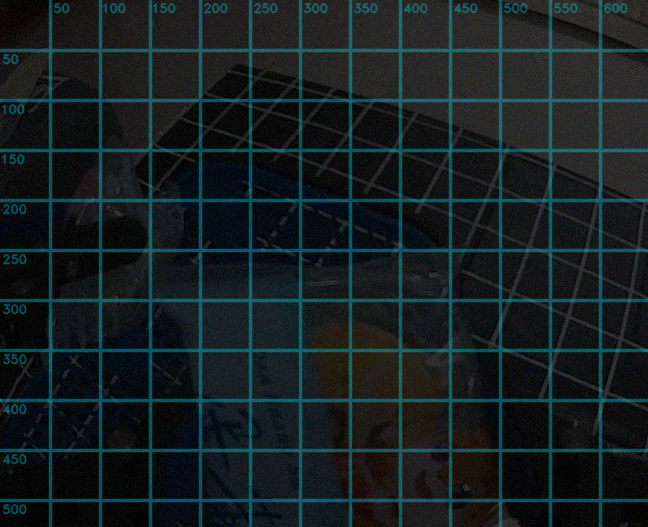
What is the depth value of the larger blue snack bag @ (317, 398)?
3.7 inches from the camera.
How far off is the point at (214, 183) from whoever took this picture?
Depth: 10.2 inches.
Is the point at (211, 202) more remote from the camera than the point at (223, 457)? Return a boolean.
true
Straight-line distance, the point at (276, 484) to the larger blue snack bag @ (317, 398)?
Close to 0.9 inches.
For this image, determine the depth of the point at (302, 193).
Roughly 9.3 inches.
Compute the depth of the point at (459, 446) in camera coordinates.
Roughly 3.6 inches.
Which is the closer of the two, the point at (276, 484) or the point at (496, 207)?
The point at (276, 484) is closer to the camera.
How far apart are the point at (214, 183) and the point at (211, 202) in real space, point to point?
0.6 inches or so.
